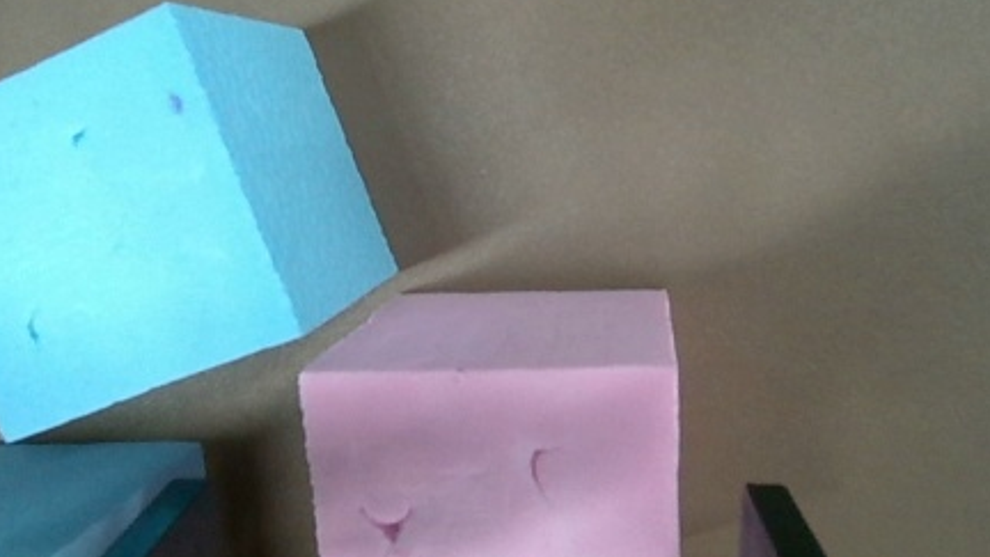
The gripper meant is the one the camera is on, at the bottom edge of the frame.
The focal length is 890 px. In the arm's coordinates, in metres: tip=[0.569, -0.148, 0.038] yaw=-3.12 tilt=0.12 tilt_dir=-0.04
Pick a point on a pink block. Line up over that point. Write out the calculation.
Pink block: pixel (493, 434)
Where the gripper would land: (478, 533)
Error right in the picture: about 0.007 m
Error up in the picture: about 0.025 m
Picture right, in the arm's axes = (cos(yaw), sin(yaw)) = (cos(-3.12), sin(-3.12)) = (-1.000, -0.022)
Picture up, in the arm's axes = (-sin(yaw), cos(yaw)) = (0.022, -1.000)
Move = error right * picture right + error up * picture up = 0.007 * (-1.000, -0.022) + 0.025 * (0.022, -1.000) = (-0.006, -0.025) m
New position = tip + move = (0.569, -0.148) + (-0.006, -0.025) = (0.563, -0.173) m
Length of the move = sqrt((-0.006)^2 + (-0.025)^2) = 0.026 m
Lined up already (within 0.02 m)? 0.026 >= 0.02, so no
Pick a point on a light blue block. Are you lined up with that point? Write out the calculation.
Light blue block: pixel (143, 212)
Where the gripper would land: (478, 533)
Error right in the picture: about -0.052 m
Error up in the picture: about 0.062 m
Picture right, in the arm's axes = (cos(yaw), sin(yaw)) = (cos(-3.12), sin(-3.12)) = (-1.000, -0.022)
Picture up, in the arm's axes = (-sin(yaw), cos(yaw)) = (0.022, -1.000)
Move = error right * picture right + error up * picture up = -0.052 * (-1.000, -0.022) + 0.062 * (0.022, -1.000) = (0.053, -0.061) m
New position = tip + move = (0.569, -0.148) + (0.053, -0.061) = (0.622, -0.209) m
Length of the move = sqrt(0.053^2 + (-0.061)^2) = 0.081 m
Lined up (within 0.02 m)? 0.081 >= 0.02, so no
